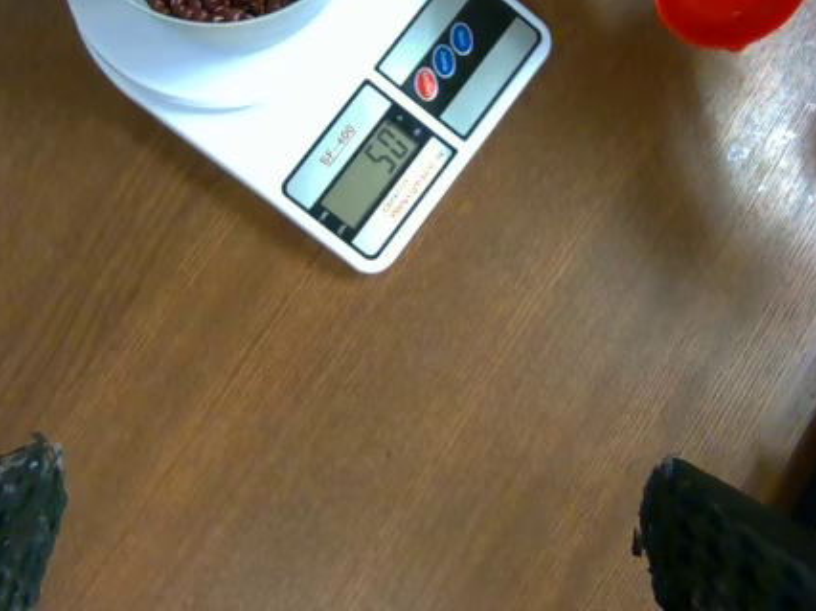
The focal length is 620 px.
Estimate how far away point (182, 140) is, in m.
0.312
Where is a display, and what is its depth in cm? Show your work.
Location: (364, 181)
Opposite edges: (338, 215), (402, 132)
Size in the image = sqrt((402 - 338)^2 + (215 - 132)^2) = 105 px
True size: about 5.0 cm
Distance = focal length * true size / size in the image = 620 * 5.0 / 105 = 29.5 cm
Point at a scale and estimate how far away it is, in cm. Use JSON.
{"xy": [343, 115], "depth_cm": 29.3}
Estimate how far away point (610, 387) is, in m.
0.302
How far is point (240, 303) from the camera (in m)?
0.303
